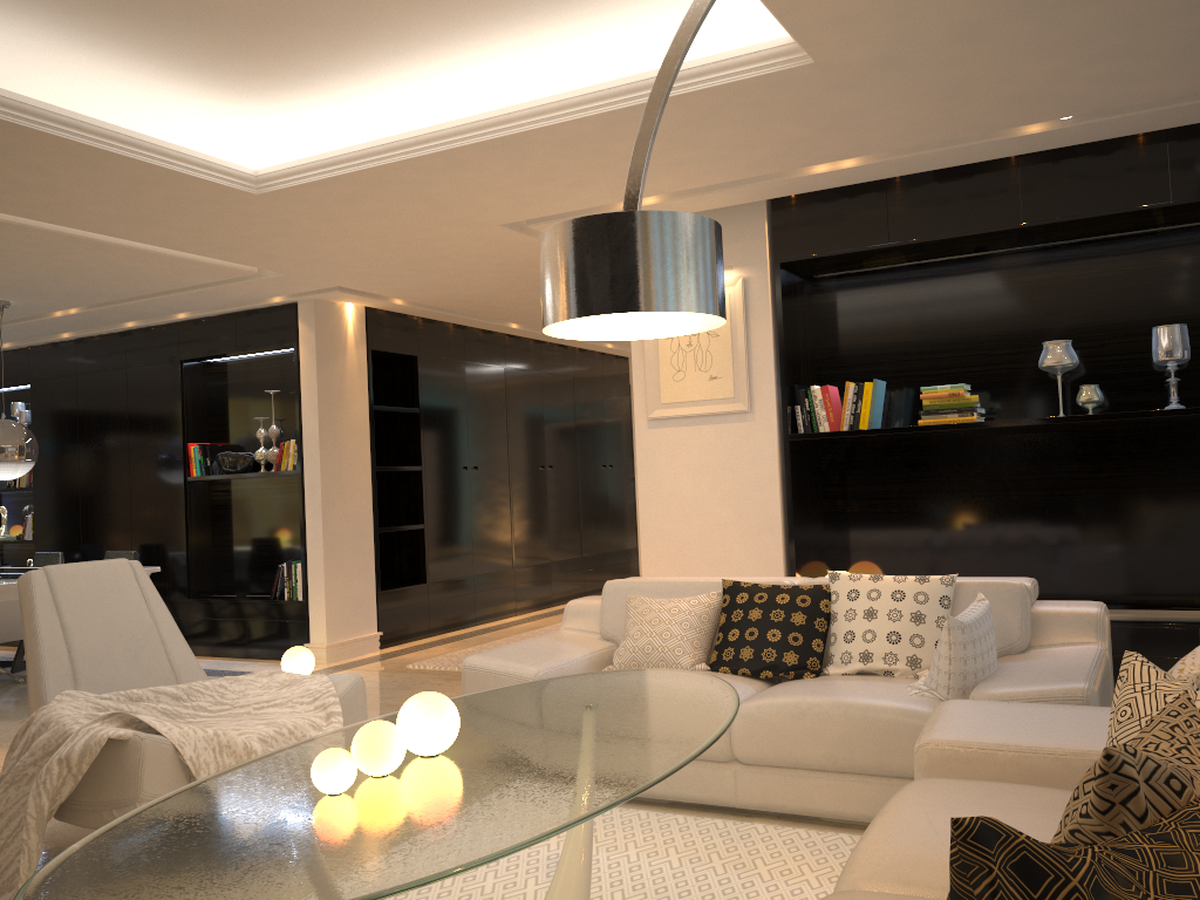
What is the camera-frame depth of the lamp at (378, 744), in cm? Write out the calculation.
Edges: (378, 719), (378, 777)
True size parallel to the image plane: about 12.3 cm
Apparent size = 777 - 719 = 58 px
Focal length: about 1040 px
Depth = focal length * true size / apparent size = 1040 * 12.3 / 58 = 220.6 cm
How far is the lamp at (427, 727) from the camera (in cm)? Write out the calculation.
Edges: (427, 691), (427, 756)
True size parallel to the image plane: about 14.9 cm
Apparent size = 756 - 691 = 65 px
Depth = focal length * true size / apparent size = 1040 * 14.9 / 65 = 238.4 cm
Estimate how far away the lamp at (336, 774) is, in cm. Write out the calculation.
Edges: (334, 747), (334, 795)
True size parallel to the image plane: about 9.7 cm
Apparent size = 795 - 747 = 48 px
Depth = focal length * true size / apparent size = 1040 * 9.7 / 48 = 210.2 cm
